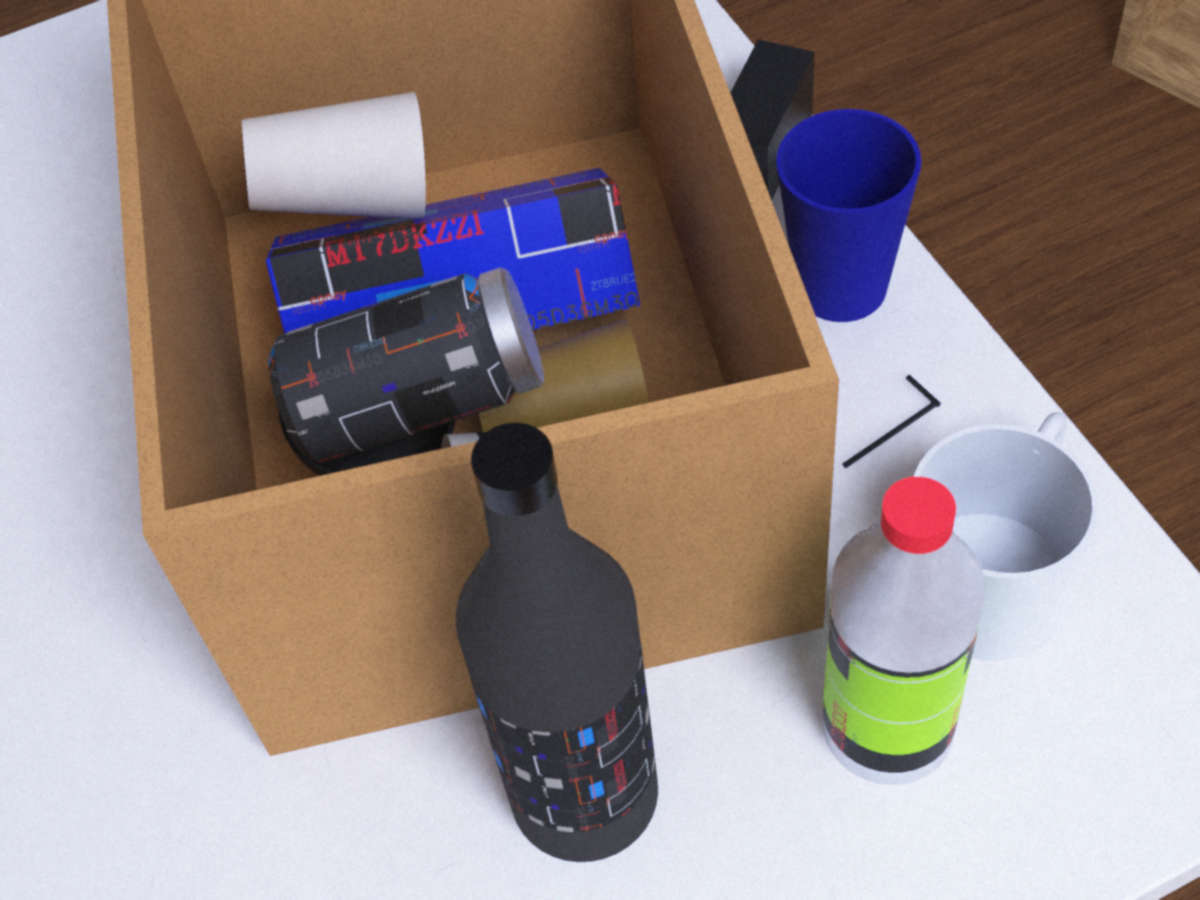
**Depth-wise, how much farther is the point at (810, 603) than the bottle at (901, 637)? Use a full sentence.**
Along the depth axis, the point at (810, 603) lies beyond the bottle at (901, 637) by 14.8 centimetres.

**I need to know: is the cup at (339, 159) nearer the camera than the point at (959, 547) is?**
No

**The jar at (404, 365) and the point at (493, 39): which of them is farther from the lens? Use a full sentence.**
Between the jar at (404, 365) and the point at (493, 39), the object deeper in the scene is the point at (493, 39).

